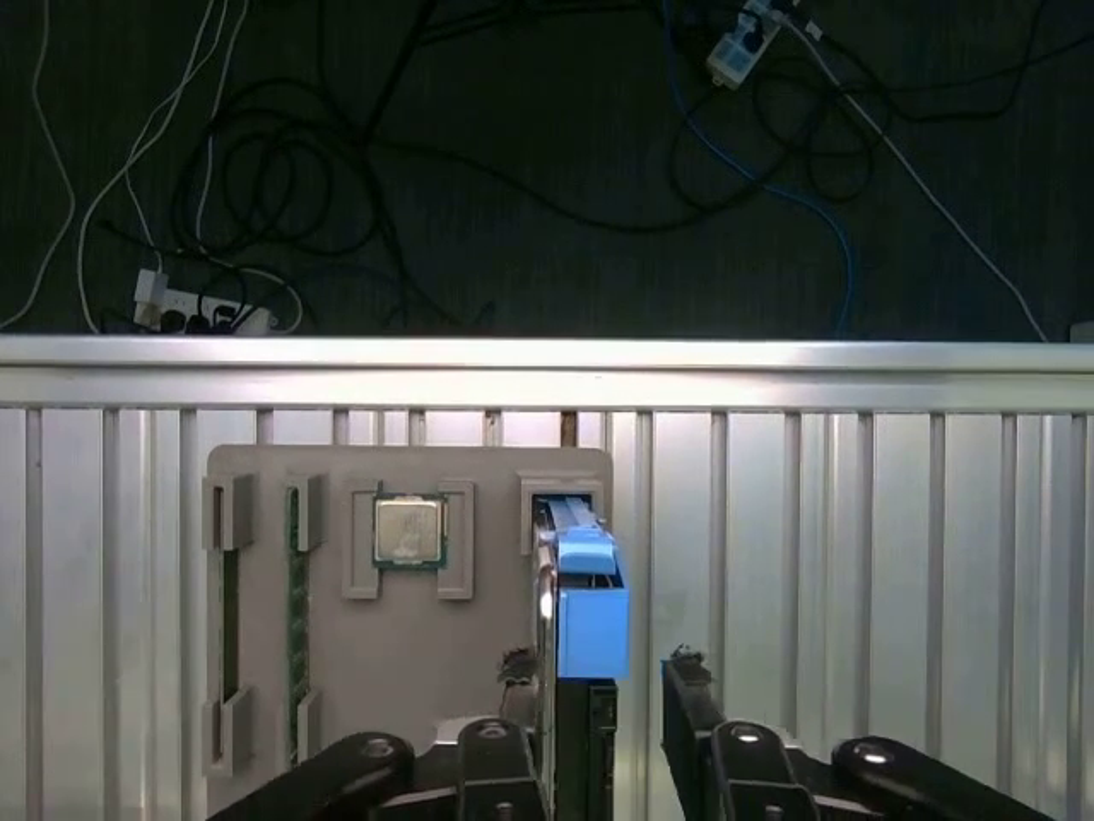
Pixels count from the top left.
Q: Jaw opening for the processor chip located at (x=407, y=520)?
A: 3.2cm.
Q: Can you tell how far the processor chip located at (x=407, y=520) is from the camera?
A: 33.2cm.
